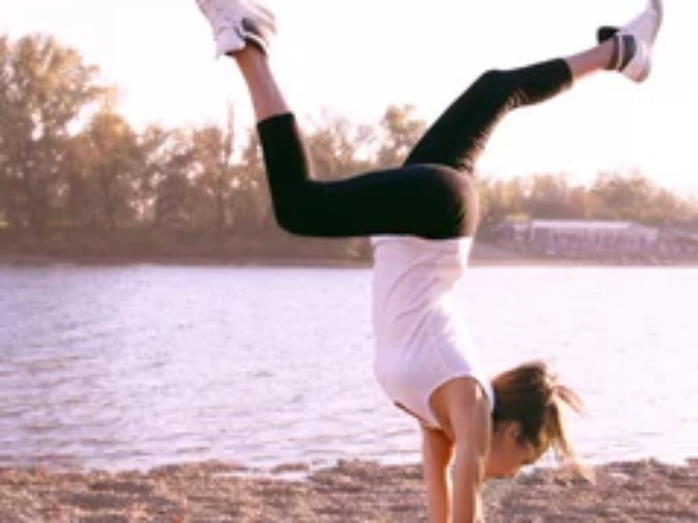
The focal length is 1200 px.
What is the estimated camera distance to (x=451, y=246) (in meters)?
4.43

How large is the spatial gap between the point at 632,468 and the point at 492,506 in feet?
10.1

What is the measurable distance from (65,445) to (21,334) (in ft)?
52.4

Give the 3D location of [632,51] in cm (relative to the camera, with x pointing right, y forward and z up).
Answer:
(120, 507, 89)

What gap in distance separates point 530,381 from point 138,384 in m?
14.4

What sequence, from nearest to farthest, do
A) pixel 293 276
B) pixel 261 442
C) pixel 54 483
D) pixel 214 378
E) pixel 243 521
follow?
pixel 243 521 < pixel 54 483 < pixel 261 442 < pixel 214 378 < pixel 293 276

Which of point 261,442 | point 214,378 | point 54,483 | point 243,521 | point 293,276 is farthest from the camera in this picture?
point 293,276

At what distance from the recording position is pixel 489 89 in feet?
15.2

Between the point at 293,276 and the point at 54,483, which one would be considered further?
the point at 293,276

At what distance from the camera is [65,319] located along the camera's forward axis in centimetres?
3310

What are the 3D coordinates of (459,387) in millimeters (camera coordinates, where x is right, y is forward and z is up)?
(434, 4658, -491)

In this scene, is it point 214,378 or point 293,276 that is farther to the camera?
point 293,276

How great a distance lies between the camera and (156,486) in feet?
31.2

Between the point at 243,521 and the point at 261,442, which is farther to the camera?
the point at 261,442

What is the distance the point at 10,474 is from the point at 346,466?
3.00 m

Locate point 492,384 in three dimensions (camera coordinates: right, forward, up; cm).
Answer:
(61, 509, -52)

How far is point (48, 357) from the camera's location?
74.1 ft

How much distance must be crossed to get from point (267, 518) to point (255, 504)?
705 mm

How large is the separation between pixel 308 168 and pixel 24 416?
11687mm

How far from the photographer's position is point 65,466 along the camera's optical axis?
11366 mm

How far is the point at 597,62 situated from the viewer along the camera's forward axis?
4995 mm

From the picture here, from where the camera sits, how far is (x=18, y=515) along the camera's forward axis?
8.03m

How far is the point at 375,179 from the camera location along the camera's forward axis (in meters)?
4.16
